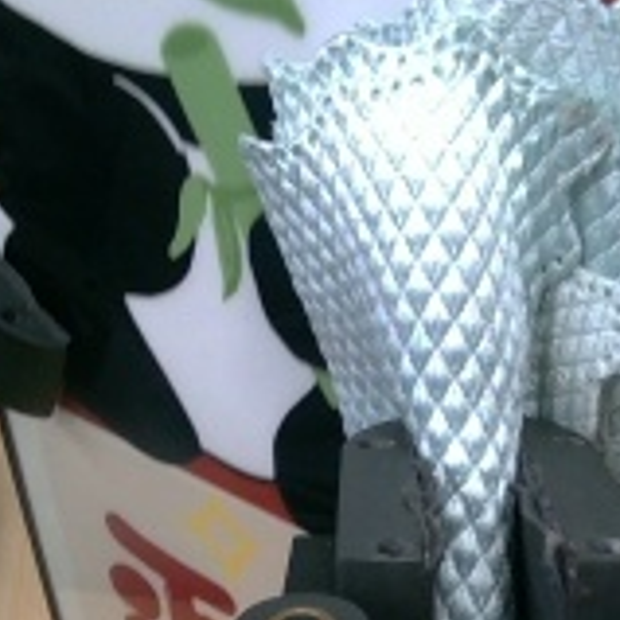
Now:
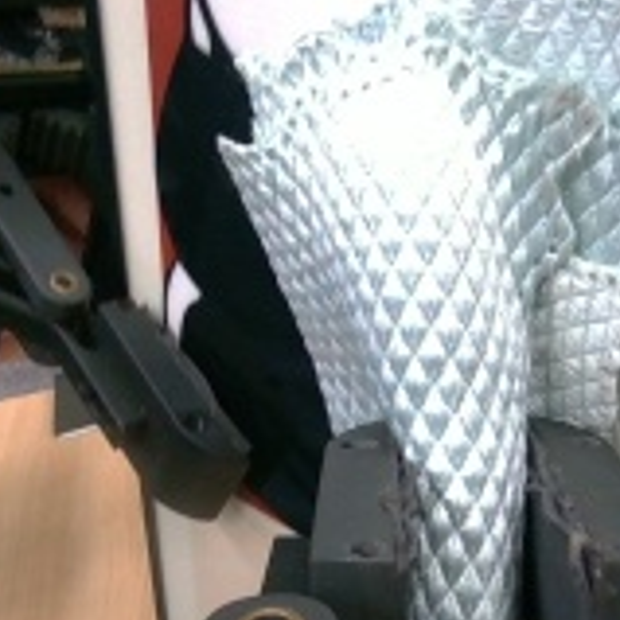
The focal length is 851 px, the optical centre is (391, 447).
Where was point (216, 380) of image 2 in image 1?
[38, 306]
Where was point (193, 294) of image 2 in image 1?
[7, 227]
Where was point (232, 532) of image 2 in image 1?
[75, 450]
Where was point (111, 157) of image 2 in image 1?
out of view
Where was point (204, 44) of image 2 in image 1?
out of view
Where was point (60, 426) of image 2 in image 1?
out of view
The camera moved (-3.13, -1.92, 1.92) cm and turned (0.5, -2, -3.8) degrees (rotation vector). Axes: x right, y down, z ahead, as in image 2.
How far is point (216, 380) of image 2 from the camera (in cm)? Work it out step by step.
Match in image 1: (38, 306)
Lens distortion: small
Corrected for the turn = (38, 306) rotated by (-0.5, 2, 3.8) degrees = (82, 294)
Shift in x = 82 - 216 = -134 px
Pixels from centre = 82 - 391 = -309 px
Depth = (focal length * move right - pixels from centre * move ahead) / shift = (851 * (-3.13) - (-309) * 1.92) / (-134) = (-2663.63 - (-593.28)) / (-134) = -2070.35 / (-134) = 15.5 cm
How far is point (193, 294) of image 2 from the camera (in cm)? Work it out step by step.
Match in image 1: (7, 227)
Lens distortion: small
Corrected for the turn = (7, 227) rotated by (-0.5, 2, 3.8) degrees = (58, 215)
Shift in x = 58 - 193 = -135 px
Pixels from centre = 58 - 391 = -333 px
Depth = (focal length * move right - pixels from centre * move ahead) / shift = (851 * (-3.13) - (-333) * 1.92) / (-135) = (-2663.63 - (-639.36)) / (-135) = -2024.27 / (-135) = 15.0 cm
